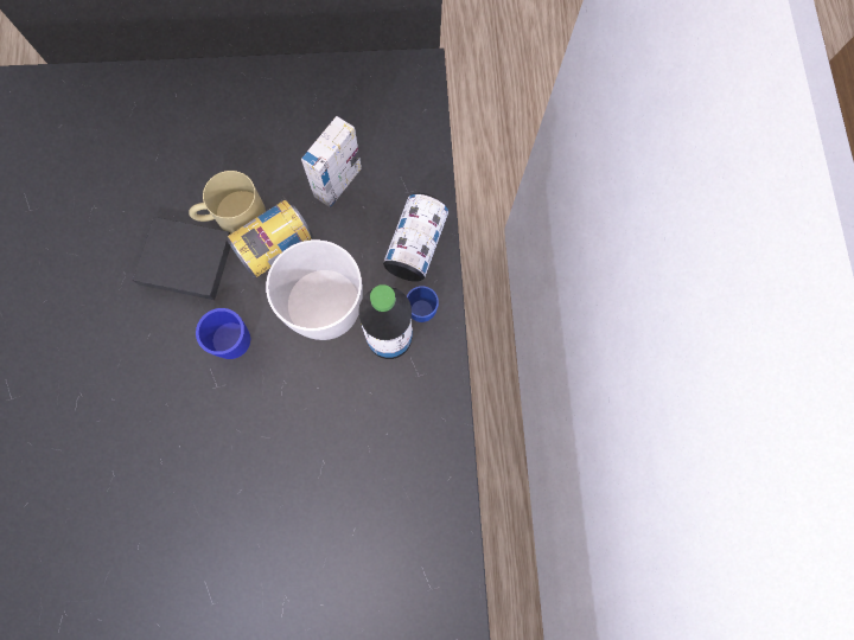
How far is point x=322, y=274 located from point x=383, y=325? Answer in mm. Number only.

230

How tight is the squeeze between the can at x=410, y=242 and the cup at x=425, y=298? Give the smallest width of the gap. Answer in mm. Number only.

17

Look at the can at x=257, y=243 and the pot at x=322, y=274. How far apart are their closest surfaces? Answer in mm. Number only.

23

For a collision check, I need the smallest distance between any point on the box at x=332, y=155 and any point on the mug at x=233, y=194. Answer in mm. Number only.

80

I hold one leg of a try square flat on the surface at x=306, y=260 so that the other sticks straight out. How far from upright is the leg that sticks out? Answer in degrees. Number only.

84

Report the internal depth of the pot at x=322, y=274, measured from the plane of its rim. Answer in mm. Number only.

97

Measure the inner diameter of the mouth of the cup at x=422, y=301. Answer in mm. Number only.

44

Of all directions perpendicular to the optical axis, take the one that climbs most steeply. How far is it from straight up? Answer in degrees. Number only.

75

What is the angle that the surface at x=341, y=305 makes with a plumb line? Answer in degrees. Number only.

90

